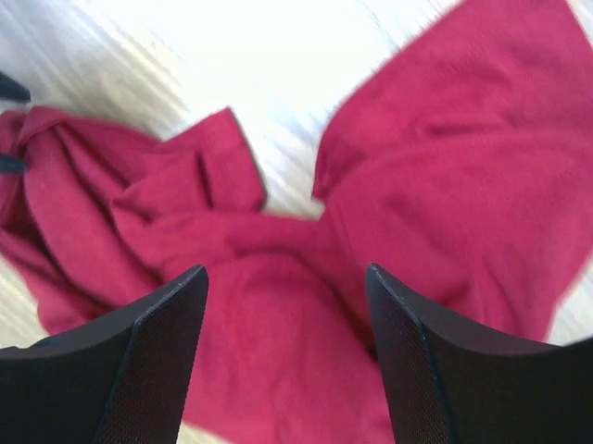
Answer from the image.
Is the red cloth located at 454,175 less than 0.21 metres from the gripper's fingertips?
yep
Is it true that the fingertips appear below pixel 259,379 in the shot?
nope
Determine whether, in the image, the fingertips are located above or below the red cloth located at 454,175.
below
